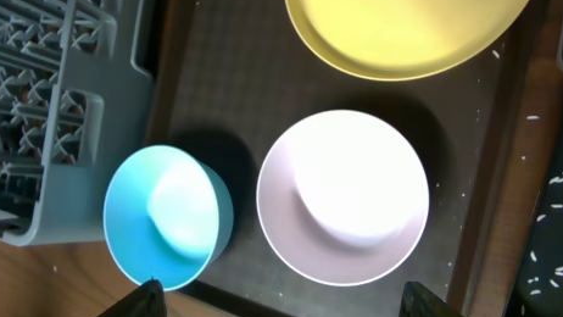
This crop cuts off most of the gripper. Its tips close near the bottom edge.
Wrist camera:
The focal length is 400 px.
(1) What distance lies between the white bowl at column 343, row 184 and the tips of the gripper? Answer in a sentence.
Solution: Measured at the fingertips, my distance to the white bowl is 0.220 metres.
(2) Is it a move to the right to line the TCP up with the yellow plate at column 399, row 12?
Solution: Yes.
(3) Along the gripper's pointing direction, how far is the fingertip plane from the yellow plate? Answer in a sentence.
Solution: The approach-axis offset between the TCP and the yellow plate is 0.255 metres.
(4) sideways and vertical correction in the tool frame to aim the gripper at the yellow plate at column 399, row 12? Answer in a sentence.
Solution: The gripper should go 0.092 metres to the right and 0.056 metres up.
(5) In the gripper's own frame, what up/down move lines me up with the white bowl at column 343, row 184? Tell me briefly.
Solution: It's 0.067 metres down.
